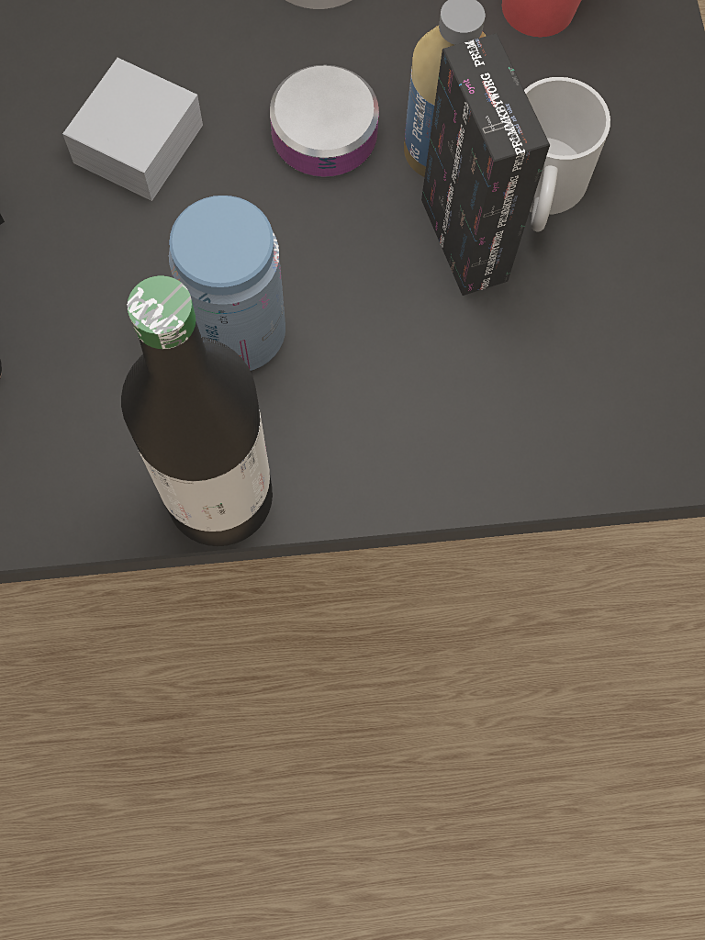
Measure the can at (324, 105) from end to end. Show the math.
Real size: about 8.8 cm
Edges: (324, 65), (324, 176)
Size in pixels = 176 - 65 = 111 px
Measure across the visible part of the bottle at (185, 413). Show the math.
Real size: about 7.4 cm
Edges: (133, 438), (254, 381)
Size in pixels = sqrt((254 - 133)^2 + (438 - 381)^2) = 134 px
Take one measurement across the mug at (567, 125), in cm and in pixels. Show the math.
Real size: about 9.7 cm
Edges: (566, 77), (571, 207)
Size in pixels = sqrt((571 - 566)^2 + (207 - 77)^2) = 130 px
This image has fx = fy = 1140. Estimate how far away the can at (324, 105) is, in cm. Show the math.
Depth = focal length * real size / size in pixels = 1140 * 8.8 / 111 = 90.4 cm
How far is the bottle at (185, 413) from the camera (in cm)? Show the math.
Depth = focal length * real size / size in pixels = 1140 * 7.4 / 134 = 63.0 cm
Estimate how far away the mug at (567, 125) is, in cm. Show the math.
Depth = focal length * real size / size in pixels = 1140 * 9.7 / 130 = 85.1 cm
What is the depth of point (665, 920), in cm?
152.3
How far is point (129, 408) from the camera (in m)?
0.624
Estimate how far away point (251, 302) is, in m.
0.743
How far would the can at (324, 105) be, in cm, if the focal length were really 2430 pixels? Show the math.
Depth = focal length * real size / size in pixels = 2430 * 8.8 / 111 = 192.6 cm
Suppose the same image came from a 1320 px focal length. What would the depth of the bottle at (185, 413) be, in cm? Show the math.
Depth = focal length * real size / size in pixels = 1320 * 7.4 / 134 = 72.9 cm
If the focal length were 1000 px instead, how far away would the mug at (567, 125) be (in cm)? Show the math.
Depth = focal length * real size / size in pixels = 1000 * 9.7 / 130 = 74.6 cm
